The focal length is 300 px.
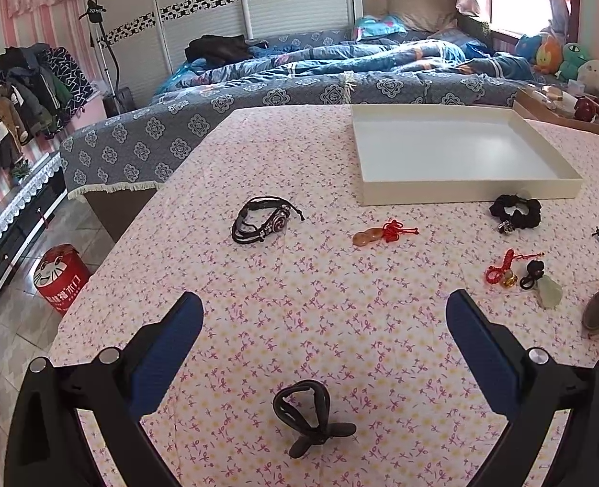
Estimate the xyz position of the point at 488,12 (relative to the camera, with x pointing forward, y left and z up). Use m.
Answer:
(1.429, -1.478, 1.793)

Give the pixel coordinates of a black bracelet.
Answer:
(262, 220)

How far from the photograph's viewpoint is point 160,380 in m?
0.078

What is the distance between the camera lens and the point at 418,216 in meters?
0.311

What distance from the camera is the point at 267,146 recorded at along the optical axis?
467 mm

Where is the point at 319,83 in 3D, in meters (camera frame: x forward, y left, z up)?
(0.794, -0.053, 0.477)

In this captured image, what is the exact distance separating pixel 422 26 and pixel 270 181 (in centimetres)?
241.4

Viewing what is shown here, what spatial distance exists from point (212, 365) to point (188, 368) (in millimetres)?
23

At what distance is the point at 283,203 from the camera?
1.133 ft

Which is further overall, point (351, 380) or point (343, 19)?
point (343, 19)

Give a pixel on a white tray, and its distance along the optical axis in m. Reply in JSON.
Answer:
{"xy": [466, 188], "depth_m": 0.296}

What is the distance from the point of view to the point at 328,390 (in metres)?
0.199

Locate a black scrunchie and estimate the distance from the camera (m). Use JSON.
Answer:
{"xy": [516, 212], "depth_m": 0.268}

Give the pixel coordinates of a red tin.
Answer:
(62, 276)

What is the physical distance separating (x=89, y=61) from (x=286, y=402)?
152.44 inches

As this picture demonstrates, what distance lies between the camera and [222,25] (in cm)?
219.4

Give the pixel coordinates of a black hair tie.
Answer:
(309, 416)

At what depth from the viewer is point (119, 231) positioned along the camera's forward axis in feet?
4.378

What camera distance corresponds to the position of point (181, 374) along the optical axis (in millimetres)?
220

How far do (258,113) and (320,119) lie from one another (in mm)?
147

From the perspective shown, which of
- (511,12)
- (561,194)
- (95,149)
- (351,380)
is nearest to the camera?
(351,380)

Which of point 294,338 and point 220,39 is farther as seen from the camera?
point 220,39
